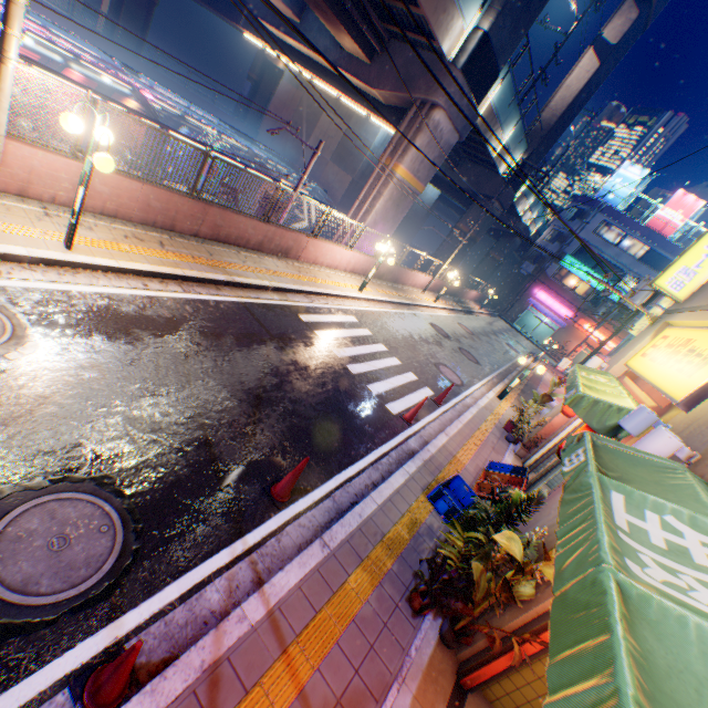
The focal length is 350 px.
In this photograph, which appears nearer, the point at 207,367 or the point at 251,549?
the point at 251,549

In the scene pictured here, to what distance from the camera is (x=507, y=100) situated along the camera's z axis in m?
20.0

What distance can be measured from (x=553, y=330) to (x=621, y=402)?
41.1 meters

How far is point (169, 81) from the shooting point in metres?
26.3

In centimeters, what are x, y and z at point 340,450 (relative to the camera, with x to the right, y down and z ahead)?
(-26, 185, 675)

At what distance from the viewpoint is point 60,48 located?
1440 centimetres

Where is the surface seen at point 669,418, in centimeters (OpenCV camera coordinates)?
(460, 94, 515)

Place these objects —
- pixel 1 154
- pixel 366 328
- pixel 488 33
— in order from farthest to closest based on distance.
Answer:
pixel 488 33, pixel 366 328, pixel 1 154

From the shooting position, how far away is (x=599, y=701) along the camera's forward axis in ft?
3.79

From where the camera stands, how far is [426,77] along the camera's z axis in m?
15.3

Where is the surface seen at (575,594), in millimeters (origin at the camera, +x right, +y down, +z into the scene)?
(1040, 1128, 1660)

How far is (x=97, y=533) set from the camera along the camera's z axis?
3.59m

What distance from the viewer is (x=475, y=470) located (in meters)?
8.78

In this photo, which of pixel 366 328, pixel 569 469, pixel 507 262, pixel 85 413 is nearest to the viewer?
pixel 569 469

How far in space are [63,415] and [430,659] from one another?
5.39 meters

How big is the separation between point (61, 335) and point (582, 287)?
47.5 m

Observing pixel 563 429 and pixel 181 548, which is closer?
pixel 181 548

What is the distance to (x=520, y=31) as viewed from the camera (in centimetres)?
1572

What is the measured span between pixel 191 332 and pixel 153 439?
277 cm

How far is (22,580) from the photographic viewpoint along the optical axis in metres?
3.03

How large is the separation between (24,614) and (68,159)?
7620 millimetres

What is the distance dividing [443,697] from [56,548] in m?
4.44
